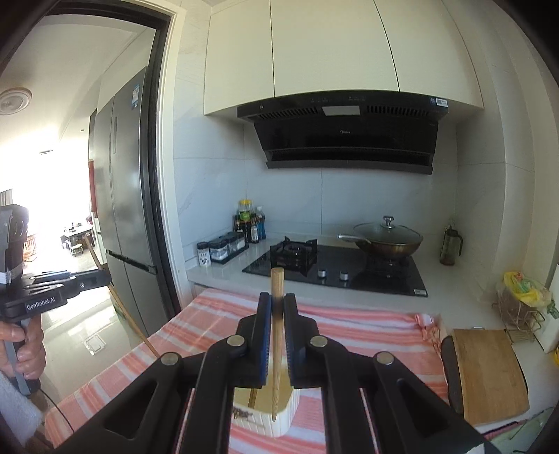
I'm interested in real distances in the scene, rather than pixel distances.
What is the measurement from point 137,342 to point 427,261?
221.1 centimetres

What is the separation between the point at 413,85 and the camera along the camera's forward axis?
1.667 ft

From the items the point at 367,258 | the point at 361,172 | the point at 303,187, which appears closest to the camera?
the point at 367,258

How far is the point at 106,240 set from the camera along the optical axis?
1.235m

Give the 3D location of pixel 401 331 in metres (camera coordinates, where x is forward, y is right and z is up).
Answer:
(0.546, 0.394, -0.282)

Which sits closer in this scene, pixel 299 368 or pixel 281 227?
pixel 299 368

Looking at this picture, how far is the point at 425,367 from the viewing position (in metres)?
0.391

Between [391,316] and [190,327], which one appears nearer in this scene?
[391,316]

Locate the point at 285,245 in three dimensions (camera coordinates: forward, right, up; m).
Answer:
(1.076, 0.051, -0.020)

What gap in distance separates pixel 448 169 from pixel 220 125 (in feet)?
4.158

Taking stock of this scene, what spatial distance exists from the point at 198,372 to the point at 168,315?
3.866 ft

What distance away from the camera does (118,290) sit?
53.99 inches

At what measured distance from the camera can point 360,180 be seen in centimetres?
106.7

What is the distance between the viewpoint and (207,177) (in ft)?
3.311

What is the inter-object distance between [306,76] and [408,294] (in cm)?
91.9

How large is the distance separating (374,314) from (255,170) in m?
1.064

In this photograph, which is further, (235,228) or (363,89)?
(235,228)

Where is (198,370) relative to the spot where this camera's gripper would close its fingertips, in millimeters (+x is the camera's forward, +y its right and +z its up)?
(-64, -29, -11)

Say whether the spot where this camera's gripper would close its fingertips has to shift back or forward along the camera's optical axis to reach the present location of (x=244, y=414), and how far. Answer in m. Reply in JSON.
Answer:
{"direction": "forward", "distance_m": 0.146}

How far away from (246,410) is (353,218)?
42.36 inches

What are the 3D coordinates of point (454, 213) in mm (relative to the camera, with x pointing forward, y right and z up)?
(863, 971, 150)

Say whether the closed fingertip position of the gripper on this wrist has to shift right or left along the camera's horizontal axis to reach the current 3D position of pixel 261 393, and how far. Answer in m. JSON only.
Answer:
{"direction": "left", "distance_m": 0.029}

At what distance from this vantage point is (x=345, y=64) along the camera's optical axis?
1.915 ft

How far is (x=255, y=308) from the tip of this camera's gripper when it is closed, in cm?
63.8

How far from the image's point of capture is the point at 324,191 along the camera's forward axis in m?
1.167

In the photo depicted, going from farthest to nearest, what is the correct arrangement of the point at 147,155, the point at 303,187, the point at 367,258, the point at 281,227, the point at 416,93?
the point at 281,227 → the point at 303,187 → the point at 367,258 → the point at 147,155 → the point at 416,93

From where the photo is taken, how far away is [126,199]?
935 millimetres
